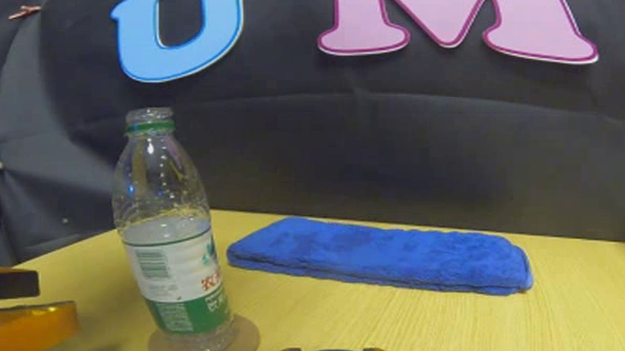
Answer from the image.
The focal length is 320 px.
### Find the depth of the spot at column 279, row 339. (Unit: cm) Tell me briefly.
It's about 21.0 centimetres away.

### Find the depth of the spot at column 282, row 47. (Unit: cm) Tell me briefly.
It's about 43.6 centimetres away.

### Find the depth of the spot at column 520, row 173. (Unit: cm) Tell me briefly.
It's about 37.8 centimetres away.

### Find the depth of the spot at column 359, row 222. (Unit: cm) Tell me briefly.
It's about 49.6 centimetres away.

### Find the depth of the spot at column 359, row 115. (Unit: cm) Tell me briefly.
It's about 43.8 centimetres away.

### Find the depth of the spot at column 386, row 154. (Unit: cm) Tell me briefly.
It's about 44.6 centimetres away.

